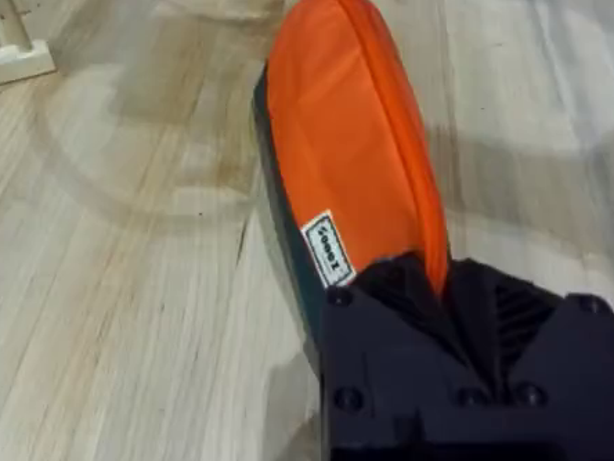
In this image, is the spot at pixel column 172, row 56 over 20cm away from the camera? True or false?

True

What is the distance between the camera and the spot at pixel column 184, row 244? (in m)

About 0.283m

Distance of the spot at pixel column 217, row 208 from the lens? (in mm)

About 299mm

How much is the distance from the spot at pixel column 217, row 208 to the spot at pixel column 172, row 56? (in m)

About 0.135m

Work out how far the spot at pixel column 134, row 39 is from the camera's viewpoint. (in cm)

About 36.5cm

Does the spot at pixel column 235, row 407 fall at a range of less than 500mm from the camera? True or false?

True

